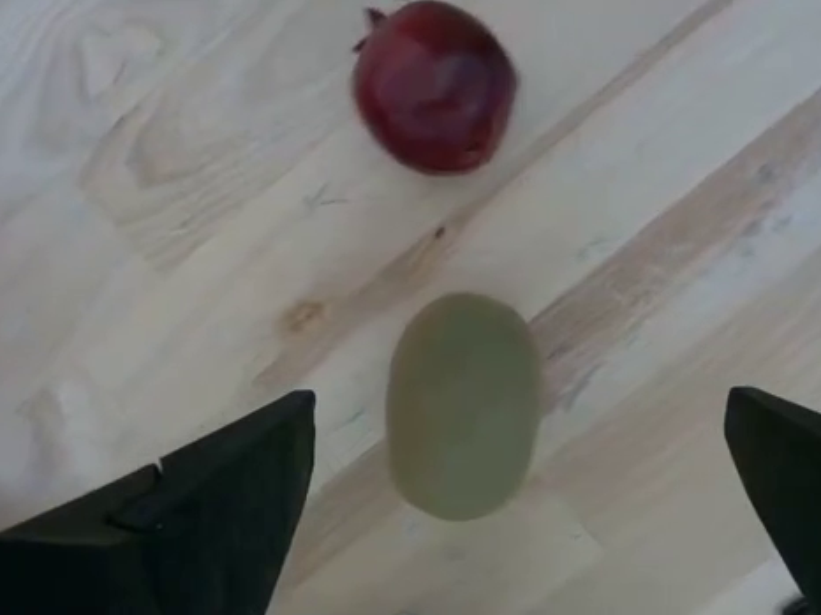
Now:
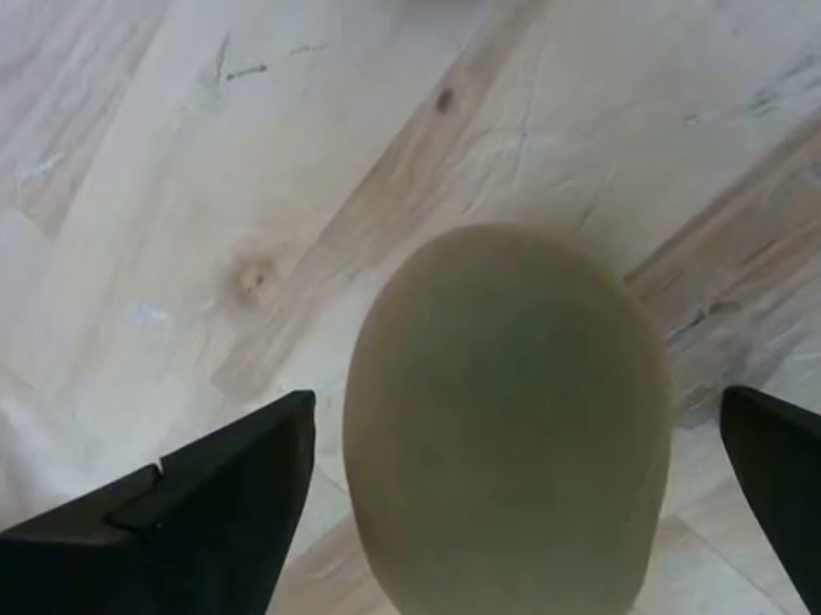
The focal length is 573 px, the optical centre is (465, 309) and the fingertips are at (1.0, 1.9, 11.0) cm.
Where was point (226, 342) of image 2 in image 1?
[272, 355]
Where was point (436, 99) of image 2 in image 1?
[435, 231]
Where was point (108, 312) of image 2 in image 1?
[186, 329]
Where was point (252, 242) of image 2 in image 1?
[310, 294]
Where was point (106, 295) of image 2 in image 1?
[189, 318]
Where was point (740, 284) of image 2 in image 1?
[571, 337]
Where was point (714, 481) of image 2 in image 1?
[553, 450]
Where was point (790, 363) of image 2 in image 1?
[592, 380]
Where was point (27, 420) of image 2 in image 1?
[72, 412]
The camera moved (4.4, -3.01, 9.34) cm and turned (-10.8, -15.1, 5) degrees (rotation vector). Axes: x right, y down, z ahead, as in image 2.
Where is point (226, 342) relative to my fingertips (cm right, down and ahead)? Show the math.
Match in image 1: (272, 355)
Lens distortion: small
Corrected for the turn = (272, 355) rotated by (10.8, 15.1, -5) degrees = (430, 256)
Shift in x = 430 − 226 = 204 px
Pixels from centre = 430 − 465 = -35 px
Depth = (focal length × move right − pixels from centre × move ahead) ÷ shift = (573 × 4.4 − (-35) × 9.34) ÷ 204 = (2521.2 − (-326.9)) ÷ 204 = 2848.1 ÷ 204 = 14.0 cm
Right of the camera = (x − centre x) × depth ÷ focal length = (226 − 465) × 14.0 ÷ 573 = -5.8 cm
Down from the camera = (y − centre y) × depth ÷ focal length = (342 − 309) × 14.0 ÷ 573 = 0.8 cm
Offset = (right, down, depth) − fingertips = (-5.8, 0.8, 14.0) − (1.0, 1.9, 11.0) = (-6.8, -1.1, 3.0) cm
Between the fingers? no
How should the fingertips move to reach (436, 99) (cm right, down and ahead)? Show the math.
Match in image 1: (435, 231)
Lens distortion: small
Corrected for the turn = (435, 231) rotated by (10.8, 15.1, -5) degrees = (578, 110)
Shift in x = 578 − 436 = 142 px
Pixels from centre = 578 − 465 = 113 px
Depth = (focal length × move right − pixels from centre × move ahead) ÷ shift = (573 × 4.4 − 113 × 9.34) ÷ 142 = (2521.2 − 1055.42) ÷ 142 = 1465.78 ÷ 142 = 10.3 cm
Right of the camera = (x − centre x) × depth ÷ focal length = (436 − 465) × 10.3 ÷ 573 = -0.5 cm
Down from the camera = (y − centre y) × depth ÷ focal length = (99 − 309) × 10.3 ÷ 573 = -3.8 cm
Offset = (right, down, depth) − fingertips = (-0.5, -3.8, 10.3) − (1.0, 1.9, 11.0) = (-1.5, -5.7, -0.7) cm
Between the fingers? no
